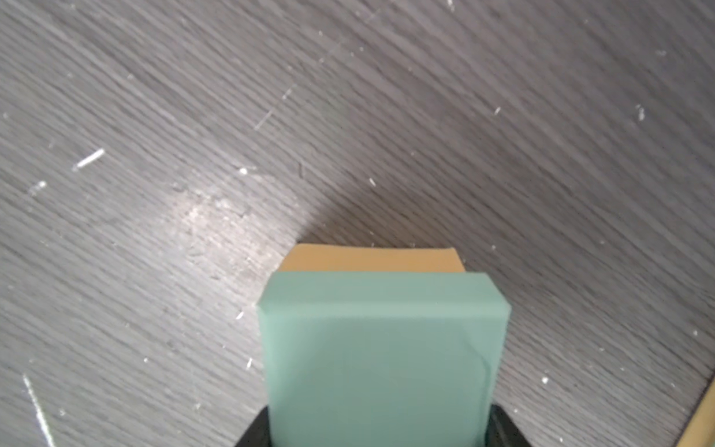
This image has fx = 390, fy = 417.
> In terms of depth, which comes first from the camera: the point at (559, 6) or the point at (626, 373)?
The point at (559, 6)
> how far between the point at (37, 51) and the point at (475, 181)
0.122 m
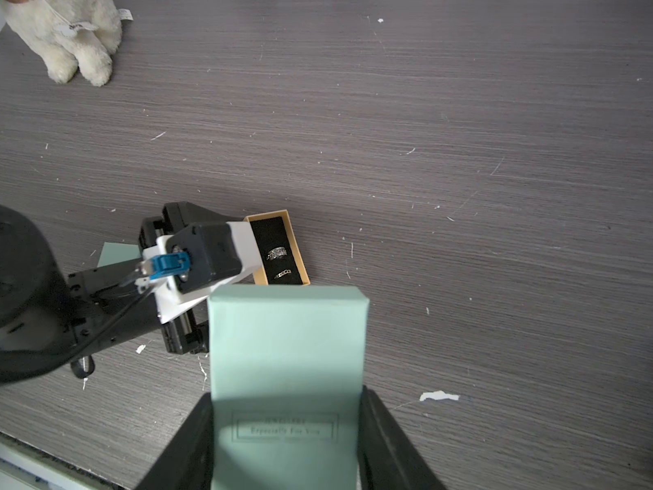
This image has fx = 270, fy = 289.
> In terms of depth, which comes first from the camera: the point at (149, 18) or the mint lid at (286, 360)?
The mint lid at (286, 360)
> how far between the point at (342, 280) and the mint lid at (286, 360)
0.218 m
